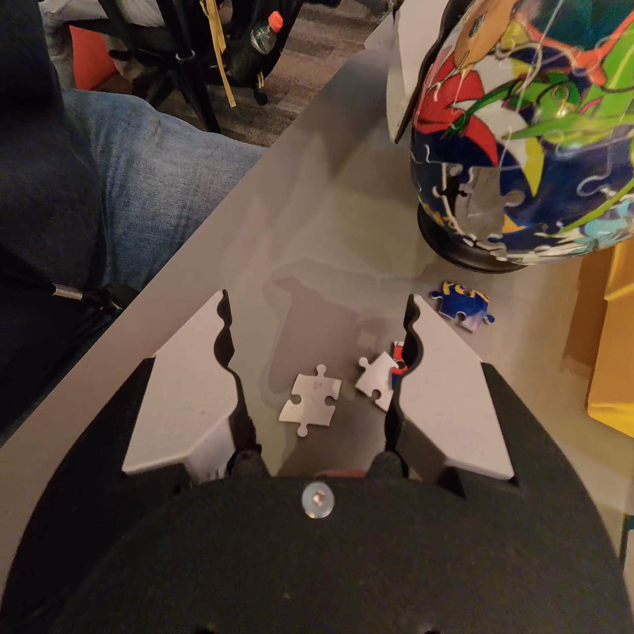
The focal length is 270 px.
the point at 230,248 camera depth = 20 cm
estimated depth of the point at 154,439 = 6 cm
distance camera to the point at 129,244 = 28 cm
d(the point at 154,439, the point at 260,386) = 10 cm
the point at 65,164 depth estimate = 21 cm
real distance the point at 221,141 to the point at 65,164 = 16 cm
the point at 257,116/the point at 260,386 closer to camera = The point at 260,386
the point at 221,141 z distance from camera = 32 cm
